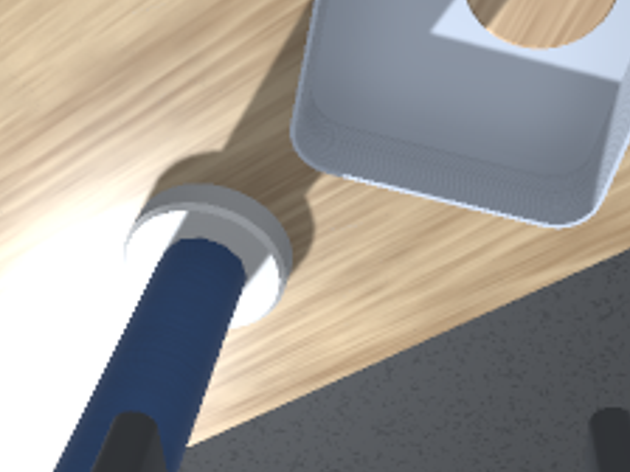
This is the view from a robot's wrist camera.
The tray at (x=414, y=26) appears at a camera distance of 15.7in.
The estimated distance from the tray at (x=414, y=26) to the spot at pixel (x=324, y=434) is 52.0in.
The distance from the camera to the spot at pixel (x=324, y=434) is 64.6in.
The range from the camera to the spot at pixel (x=471, y=290) is 19.7in.
In the comparison between the spot at pixel (x=597, y=178) and the spot at pixel (x=279, y=389), the closer to the camera is the spot at pixel (x=597, y=178).
In terms of distance to the camera, between the spot at pixel (x=99, y=403) and the spot at pixel (x=592, y=254) the larger belongs to the spot at pixel (x=592, y=254).
